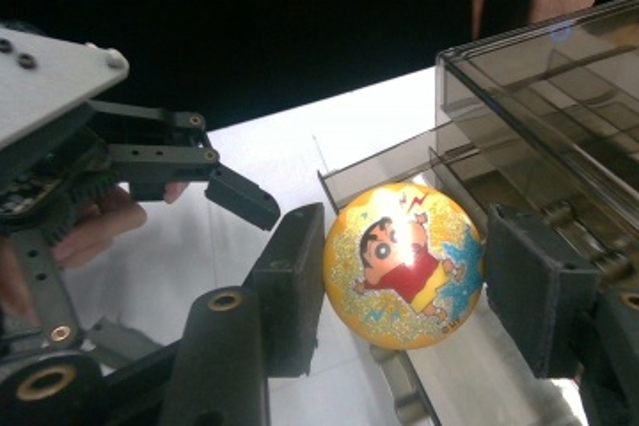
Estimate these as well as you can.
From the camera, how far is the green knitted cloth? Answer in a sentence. This image doesn't seem to have a green knitted cloth in it.
